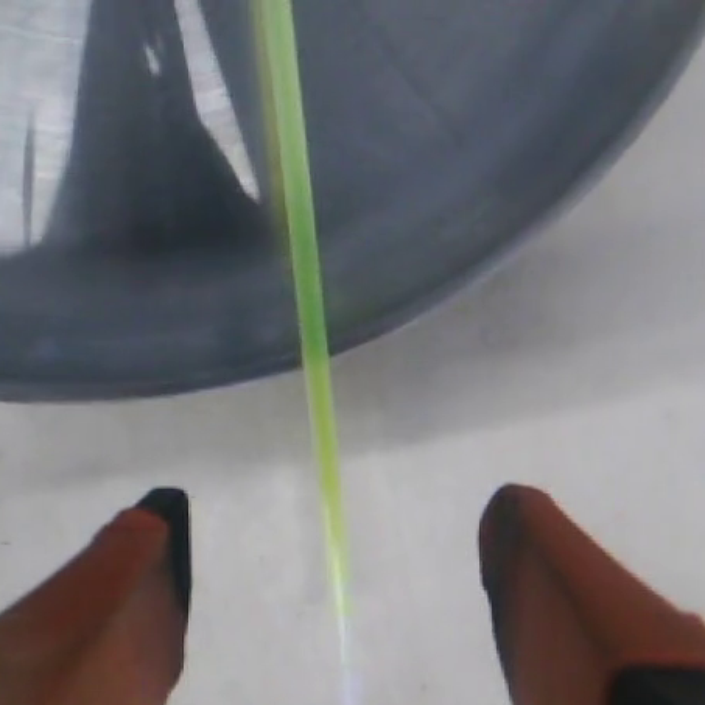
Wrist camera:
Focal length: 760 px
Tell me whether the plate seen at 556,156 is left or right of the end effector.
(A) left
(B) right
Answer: B
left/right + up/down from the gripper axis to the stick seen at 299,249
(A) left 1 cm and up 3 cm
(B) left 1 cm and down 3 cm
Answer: A
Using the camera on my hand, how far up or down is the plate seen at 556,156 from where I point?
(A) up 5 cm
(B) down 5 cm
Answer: A
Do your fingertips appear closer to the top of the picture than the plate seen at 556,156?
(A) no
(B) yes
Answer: A
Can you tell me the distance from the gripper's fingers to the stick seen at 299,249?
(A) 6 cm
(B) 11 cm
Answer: A
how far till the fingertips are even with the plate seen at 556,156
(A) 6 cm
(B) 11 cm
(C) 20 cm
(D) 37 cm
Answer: A
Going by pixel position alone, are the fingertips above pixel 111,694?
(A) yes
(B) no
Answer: A
